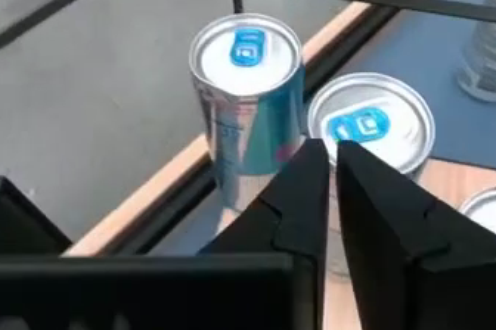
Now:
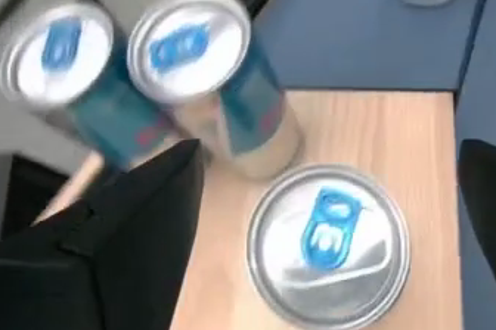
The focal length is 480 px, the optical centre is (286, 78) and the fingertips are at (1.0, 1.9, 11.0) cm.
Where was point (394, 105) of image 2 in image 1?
[472, 176]
